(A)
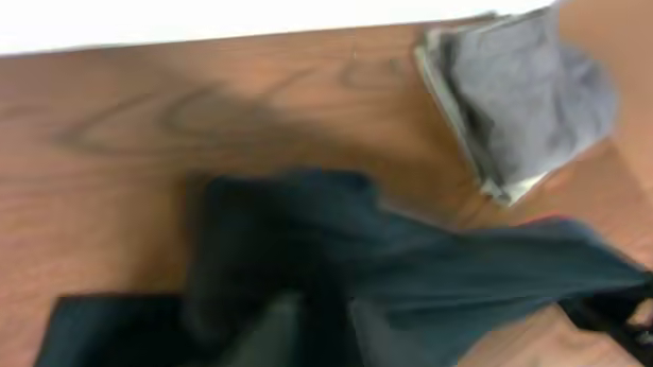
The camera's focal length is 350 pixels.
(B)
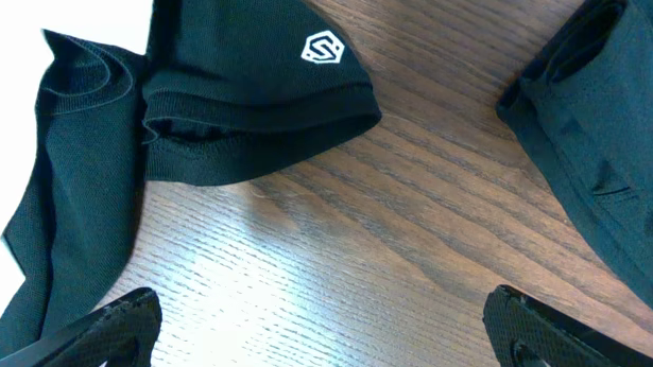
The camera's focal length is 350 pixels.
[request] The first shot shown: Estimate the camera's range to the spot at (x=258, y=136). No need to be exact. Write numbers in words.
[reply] forty-one centimetres
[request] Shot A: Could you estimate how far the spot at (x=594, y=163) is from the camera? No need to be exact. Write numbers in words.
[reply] sixty-six centimetres
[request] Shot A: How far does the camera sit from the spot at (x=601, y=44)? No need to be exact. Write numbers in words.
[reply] sixty-five centimetres
